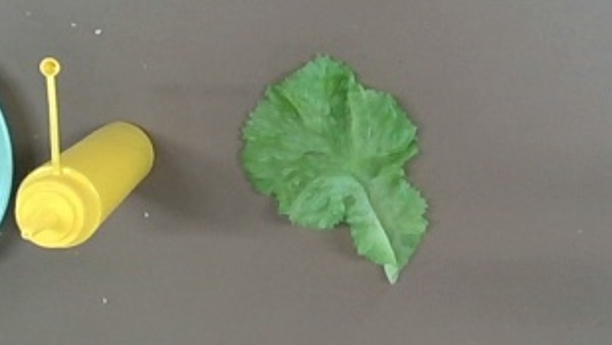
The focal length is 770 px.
> When shrinking the frame from the left edge only, which survives the crop longest, the lettuce or the yellow squeeze bottle at <72, 193>?
the lettuce
> If this shot were printed on clear film and looked at from the back, would the lettuce appear on the right or left of the yellow squeeze bottle at <72, 193>?
left
